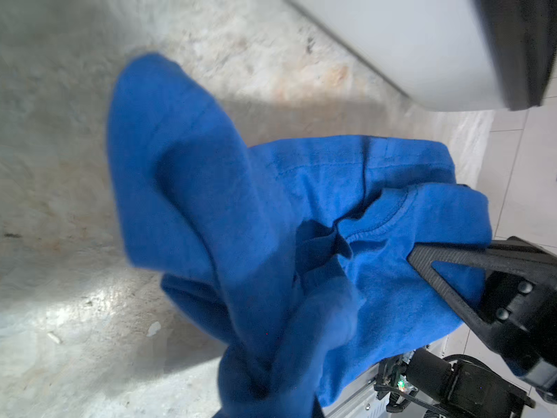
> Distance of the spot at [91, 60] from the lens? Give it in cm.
Around 10.3 cm
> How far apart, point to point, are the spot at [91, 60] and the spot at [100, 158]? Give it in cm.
Around 3.9 cm
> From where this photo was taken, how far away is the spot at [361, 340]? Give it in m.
Around 0.150 m
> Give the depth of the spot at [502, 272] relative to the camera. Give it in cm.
Around 15.6 cm
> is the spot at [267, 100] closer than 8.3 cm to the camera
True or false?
False
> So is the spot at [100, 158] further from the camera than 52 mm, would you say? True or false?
True
